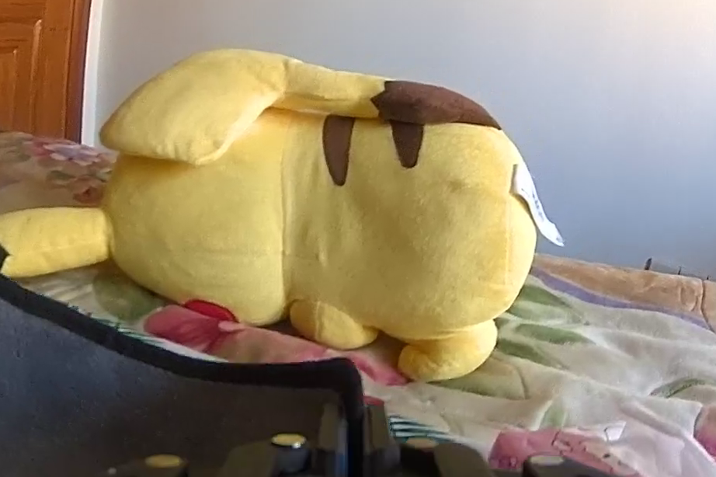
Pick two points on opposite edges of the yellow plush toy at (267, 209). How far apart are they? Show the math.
True size ≈ 21.5 cm
Edge pixels: (239, 320), (304, 64)
Size in pixels = √((304 − 239)² + (320 − 64)²) = 264 px
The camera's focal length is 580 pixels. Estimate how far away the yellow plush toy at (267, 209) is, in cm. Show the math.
Distance = focal length × true size / size in pixels = 580 × 21.5 / 264 = 47.2 cm
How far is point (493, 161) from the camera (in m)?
0.42
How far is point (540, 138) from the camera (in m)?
1.32
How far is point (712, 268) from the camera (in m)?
1.26
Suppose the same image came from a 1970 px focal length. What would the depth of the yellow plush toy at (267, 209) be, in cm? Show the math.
Distance = focal length × true size / size in pixels = 1970 × 21.5 / 264 = 160.4 cm
